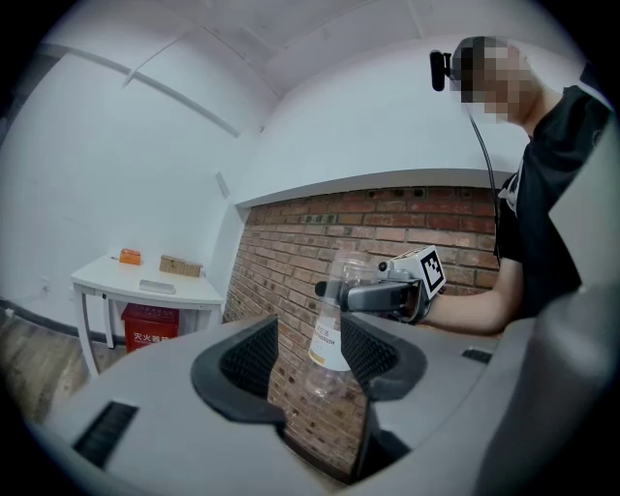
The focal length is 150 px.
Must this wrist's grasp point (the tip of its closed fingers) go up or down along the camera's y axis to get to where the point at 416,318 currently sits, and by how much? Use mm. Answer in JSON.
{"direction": "down", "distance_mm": 44}

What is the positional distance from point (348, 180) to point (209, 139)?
51.59 inches

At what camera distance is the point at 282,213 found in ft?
2.995

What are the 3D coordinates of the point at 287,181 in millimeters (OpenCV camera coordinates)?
(-123, -347, 728)

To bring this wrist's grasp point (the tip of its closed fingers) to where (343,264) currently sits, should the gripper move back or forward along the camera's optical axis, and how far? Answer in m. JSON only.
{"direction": "forward", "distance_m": 0.075}

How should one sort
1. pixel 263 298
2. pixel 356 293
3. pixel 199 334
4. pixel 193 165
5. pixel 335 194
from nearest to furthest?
pixel 199 334, pixel 356 293, pixel 335 194, pixel 263 298, pixel 193 165

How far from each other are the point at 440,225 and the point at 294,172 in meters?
0.689

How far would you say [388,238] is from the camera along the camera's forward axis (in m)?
0.497

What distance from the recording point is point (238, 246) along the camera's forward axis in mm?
1181

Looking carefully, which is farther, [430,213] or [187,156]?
[187,156]

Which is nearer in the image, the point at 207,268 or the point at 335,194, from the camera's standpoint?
the point at 335,194

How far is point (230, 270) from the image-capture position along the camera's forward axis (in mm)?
1150

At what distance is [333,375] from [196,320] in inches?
54.46

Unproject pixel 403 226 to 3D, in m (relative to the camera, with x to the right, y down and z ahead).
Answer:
(0.335, -0.076, 0.474)

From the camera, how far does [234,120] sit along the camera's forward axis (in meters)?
1.035

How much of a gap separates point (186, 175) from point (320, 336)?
141.6 centimetres

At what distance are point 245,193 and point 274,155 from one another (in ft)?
1.159

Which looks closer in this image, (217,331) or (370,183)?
(217,331)

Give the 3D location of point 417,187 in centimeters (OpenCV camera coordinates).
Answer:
(41.1, -23.2, 46.9)

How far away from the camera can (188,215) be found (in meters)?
0.961

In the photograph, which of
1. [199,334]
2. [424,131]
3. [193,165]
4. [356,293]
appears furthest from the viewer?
[193,165]

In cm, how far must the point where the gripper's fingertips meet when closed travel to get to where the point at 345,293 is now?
5.4

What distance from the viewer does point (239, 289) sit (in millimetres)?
1020

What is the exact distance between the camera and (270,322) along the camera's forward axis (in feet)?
0.269

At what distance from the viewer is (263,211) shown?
3.505ft

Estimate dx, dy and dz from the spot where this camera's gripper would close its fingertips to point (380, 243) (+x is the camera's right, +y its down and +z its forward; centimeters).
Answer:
(25.1, -6.7, 40.3)

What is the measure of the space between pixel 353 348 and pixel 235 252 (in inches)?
50.54
